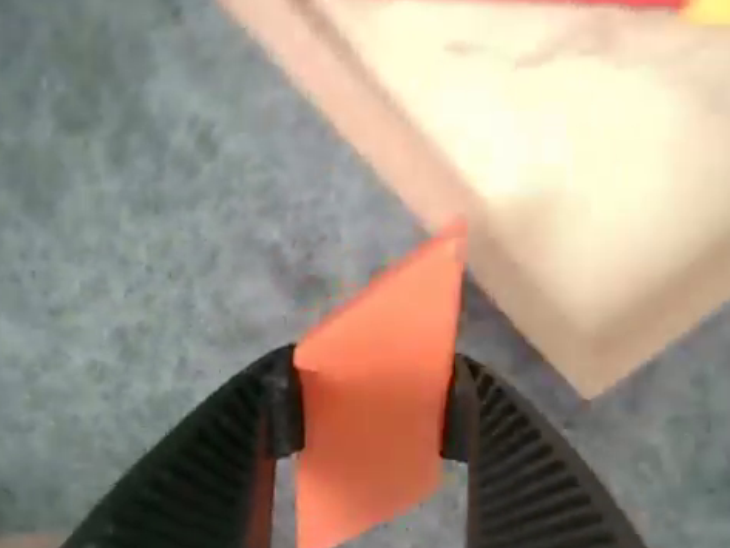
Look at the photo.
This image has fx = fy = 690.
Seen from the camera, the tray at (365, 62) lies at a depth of 5.5 inches.
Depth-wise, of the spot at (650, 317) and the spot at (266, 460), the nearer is the spot at (266, 460).
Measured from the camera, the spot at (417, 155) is 5.5 inches away.
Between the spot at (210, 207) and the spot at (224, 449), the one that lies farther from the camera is the spot at (210, 207).
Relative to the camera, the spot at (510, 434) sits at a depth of 4.1 inches.
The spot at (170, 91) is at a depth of 5.7 inches.
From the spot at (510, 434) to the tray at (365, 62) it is 3.1 inches.
